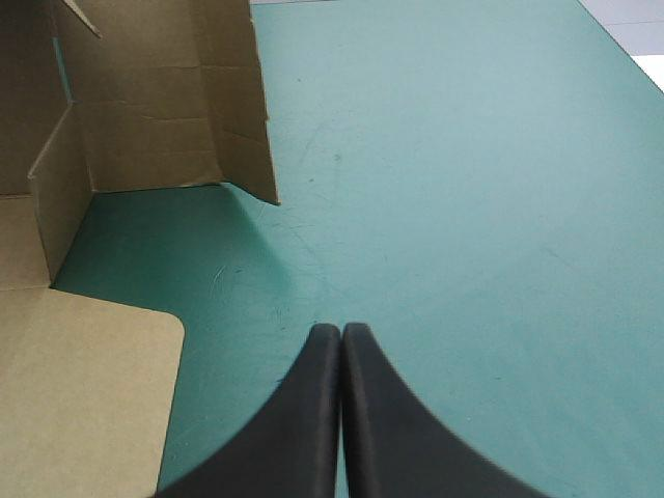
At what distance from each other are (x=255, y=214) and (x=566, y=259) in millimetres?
220

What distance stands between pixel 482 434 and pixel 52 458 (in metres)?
0.216

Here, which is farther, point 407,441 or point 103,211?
point 103,211

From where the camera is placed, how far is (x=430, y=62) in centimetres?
54.9

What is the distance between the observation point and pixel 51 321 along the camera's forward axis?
31.4 centimetres

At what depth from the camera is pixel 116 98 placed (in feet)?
1.228

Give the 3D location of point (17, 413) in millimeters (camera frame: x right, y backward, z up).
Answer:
(-166, -274, -100)

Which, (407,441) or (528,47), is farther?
(528,47)

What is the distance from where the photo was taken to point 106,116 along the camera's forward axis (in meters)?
0.380

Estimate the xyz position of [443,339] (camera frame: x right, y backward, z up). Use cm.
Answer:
(6.6, -30.3, -6.8)

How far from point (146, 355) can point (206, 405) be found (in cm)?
5.0

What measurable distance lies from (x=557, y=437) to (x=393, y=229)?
16.4 centimetres

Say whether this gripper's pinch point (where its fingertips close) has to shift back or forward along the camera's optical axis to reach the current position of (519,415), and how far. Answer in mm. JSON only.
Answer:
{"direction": "forward", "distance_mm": 149}

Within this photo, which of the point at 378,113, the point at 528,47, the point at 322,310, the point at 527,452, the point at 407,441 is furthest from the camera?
the point at 528,47

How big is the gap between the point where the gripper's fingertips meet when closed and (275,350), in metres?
0.184

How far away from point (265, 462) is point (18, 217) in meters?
0.387

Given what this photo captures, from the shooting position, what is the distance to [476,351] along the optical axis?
0.298 meters

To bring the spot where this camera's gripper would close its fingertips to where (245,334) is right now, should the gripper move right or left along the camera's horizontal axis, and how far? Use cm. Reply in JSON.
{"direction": "left", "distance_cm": 5.2}

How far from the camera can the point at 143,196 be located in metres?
0.396

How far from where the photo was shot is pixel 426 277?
13.28 inches

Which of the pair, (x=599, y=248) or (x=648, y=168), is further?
(x=648, y=168)

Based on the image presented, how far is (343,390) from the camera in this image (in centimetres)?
9.9

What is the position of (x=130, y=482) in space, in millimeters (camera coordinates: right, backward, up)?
(-95, -246, -123)

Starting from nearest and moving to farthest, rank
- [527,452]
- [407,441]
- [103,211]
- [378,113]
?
[407,441]
[527,452]
[103,211]
[378,113]

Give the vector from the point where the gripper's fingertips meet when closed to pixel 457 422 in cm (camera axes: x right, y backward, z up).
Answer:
(6.4, -14.5, -7.1)

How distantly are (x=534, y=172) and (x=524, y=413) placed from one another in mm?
211

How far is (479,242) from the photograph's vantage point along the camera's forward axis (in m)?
0.360
